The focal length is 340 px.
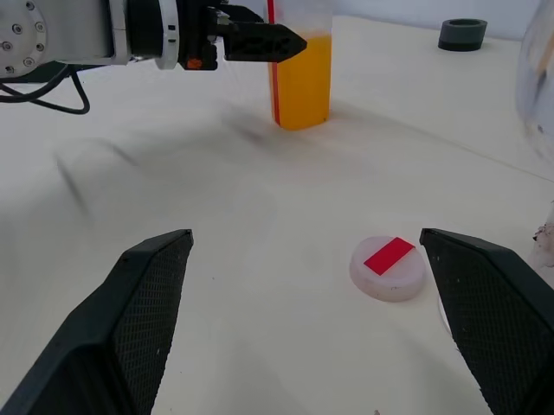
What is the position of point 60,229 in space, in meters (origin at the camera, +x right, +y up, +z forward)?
(-0.149, -0.016, 0.238)

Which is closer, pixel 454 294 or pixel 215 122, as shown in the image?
pixel 454 294

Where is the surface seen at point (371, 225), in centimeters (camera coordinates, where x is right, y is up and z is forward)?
(6.3, -1.2, 21.7)

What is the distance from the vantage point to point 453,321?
0.280 feet

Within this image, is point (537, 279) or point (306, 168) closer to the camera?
point (537, 279)

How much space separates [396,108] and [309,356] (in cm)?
29.0

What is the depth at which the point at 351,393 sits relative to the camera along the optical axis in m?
0.136

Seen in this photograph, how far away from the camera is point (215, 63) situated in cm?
27.3

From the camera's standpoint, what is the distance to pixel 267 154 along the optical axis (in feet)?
0.981

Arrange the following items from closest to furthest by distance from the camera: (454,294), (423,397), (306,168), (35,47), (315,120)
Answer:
(454,294)
(423,397)
(35,47)
(306,168)
(315,120)

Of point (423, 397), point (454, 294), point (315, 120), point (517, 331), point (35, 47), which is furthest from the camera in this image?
point (315, 120)

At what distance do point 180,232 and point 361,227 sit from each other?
0.473 feet

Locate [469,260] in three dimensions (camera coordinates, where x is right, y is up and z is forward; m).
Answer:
(0.046, -0.012, 0.078)

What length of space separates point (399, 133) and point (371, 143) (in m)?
0.032

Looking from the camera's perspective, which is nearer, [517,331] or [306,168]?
[517,331]

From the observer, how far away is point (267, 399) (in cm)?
13.6

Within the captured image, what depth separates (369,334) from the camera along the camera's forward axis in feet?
0.519

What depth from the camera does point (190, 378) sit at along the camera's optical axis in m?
0.144

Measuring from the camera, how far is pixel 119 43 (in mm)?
234

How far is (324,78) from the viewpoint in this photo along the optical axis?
12.43 inches

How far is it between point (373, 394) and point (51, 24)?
271 millimetres

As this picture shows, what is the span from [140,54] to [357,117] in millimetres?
208

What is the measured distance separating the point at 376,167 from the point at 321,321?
0.485 ft
